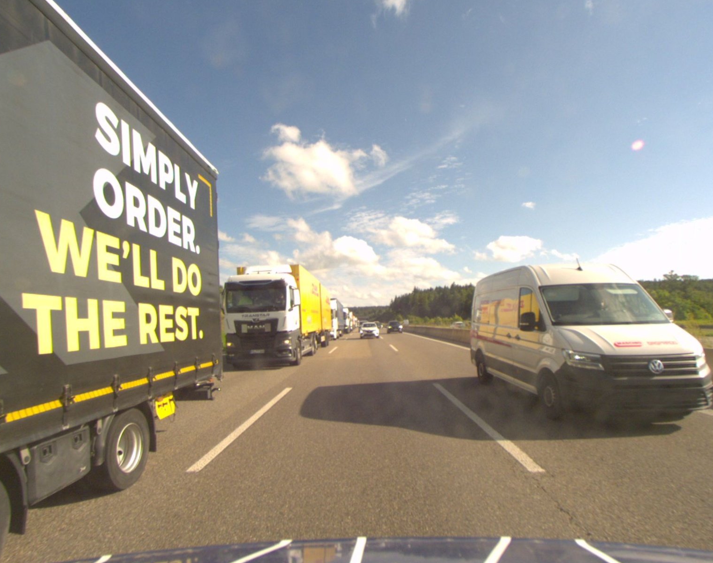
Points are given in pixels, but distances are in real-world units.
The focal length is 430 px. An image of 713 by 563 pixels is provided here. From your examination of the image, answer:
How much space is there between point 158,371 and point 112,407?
858 mm

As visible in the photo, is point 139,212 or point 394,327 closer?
point 139,212

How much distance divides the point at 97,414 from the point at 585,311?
8.73 m

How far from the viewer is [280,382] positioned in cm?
1221

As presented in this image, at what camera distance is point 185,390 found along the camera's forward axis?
511cm

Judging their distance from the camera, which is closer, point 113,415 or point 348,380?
point 113,415

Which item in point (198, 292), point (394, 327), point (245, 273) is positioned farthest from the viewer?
point (394, 327)

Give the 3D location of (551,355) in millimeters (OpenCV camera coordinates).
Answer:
(3147, 1210, 6747)

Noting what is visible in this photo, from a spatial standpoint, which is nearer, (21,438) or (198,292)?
(21,438)

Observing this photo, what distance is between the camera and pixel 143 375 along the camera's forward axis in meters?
4.20

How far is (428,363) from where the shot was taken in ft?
53.1

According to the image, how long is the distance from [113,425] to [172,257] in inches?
83.2

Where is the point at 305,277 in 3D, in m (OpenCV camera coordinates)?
(-2.23, -0.14, 18.74)

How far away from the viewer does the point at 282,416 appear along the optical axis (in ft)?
25.0

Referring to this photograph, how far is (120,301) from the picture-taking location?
13.1 feet

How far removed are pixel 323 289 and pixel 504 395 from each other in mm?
19065

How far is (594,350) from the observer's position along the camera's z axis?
6651 mm

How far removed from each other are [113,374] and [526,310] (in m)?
6.98

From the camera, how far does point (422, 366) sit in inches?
590

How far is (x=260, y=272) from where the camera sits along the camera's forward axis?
16.6m

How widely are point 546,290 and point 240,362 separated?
10.6m

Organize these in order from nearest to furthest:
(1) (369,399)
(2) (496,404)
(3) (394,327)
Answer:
(2) (496,404) < (1) (369,399) < (3) (394,327)

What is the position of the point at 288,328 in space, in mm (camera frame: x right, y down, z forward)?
(-2393, 1703, 15020)
